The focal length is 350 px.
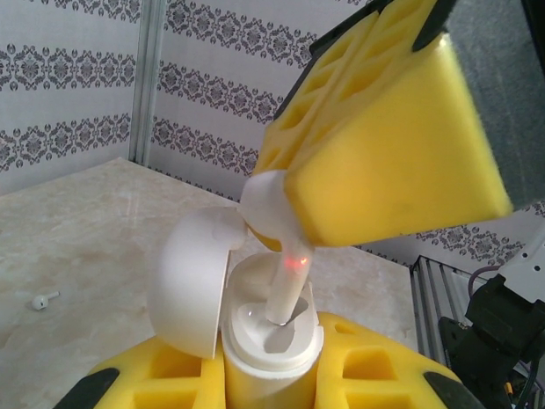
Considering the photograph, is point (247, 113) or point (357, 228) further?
point (247, 113)

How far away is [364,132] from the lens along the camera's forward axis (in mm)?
60

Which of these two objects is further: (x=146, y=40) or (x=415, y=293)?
(x=146, y=40)

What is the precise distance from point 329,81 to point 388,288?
1.952ft

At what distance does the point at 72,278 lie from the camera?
44.6 centimetres

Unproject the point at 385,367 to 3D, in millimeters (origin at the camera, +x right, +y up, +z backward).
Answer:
(23, -33, -70)

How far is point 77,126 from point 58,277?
375 mm

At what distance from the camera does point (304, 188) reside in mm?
63

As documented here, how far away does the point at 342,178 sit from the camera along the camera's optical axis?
0.062m

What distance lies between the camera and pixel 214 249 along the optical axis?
0.230 ft

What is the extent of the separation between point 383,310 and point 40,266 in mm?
508

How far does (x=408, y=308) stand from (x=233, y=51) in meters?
0.615

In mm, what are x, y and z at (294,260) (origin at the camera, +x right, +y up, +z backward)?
(4, -11, -68)

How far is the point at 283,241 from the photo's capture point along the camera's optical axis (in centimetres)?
6.8

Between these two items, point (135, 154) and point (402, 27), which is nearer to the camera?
point (402, 27)

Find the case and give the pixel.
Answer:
(269, 346)

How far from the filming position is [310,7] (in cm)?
67.1

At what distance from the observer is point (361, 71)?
0.073 m
